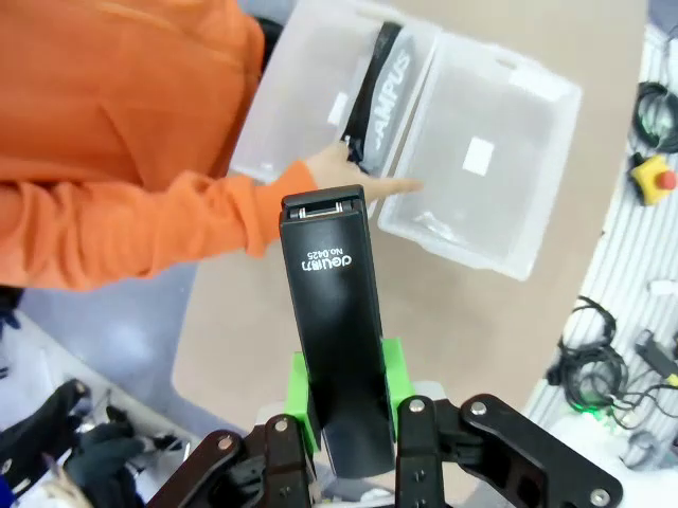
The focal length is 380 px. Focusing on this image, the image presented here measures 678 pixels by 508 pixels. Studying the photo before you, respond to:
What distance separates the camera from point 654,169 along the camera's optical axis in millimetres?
509

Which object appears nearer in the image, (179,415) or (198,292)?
(198,292)

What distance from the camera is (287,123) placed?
576 millimetres

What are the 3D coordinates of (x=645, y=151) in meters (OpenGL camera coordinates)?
(0.595, 0.209, -0.529)

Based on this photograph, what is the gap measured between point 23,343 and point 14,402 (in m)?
0.505

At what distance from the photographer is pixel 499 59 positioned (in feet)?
1.604

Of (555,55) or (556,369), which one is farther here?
(556,369)

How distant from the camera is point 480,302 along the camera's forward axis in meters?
0.561

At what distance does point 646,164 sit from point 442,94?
0.421m

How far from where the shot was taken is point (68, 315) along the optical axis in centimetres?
158.5

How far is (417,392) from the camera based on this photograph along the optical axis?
12.1 centimetres

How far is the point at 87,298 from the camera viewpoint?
156.0 cm

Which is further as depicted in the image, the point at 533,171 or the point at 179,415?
the point at 179,415

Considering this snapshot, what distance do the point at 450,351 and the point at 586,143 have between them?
1.314ft

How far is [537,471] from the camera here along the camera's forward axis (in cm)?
7.7

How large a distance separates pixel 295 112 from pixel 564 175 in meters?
0.434

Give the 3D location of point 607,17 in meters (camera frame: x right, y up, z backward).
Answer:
(0.476, 0.423, -0.435)

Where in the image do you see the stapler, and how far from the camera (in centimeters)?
(337, 318), 13.2 centimeters
